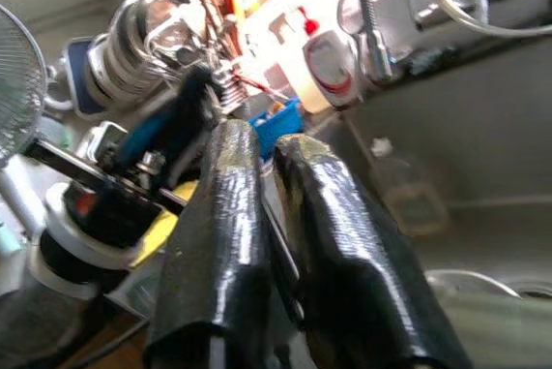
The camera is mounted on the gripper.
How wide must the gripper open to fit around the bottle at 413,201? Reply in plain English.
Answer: The true width of the bottle at 413,201 is 0.081 m.
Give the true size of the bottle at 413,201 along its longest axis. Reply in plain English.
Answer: Measured along its longest side, the bottle at 413,201 is about 0.179 m.
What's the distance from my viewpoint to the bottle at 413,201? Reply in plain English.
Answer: The bottle at 413,201 lies at roughly 0.604 m from the camera.
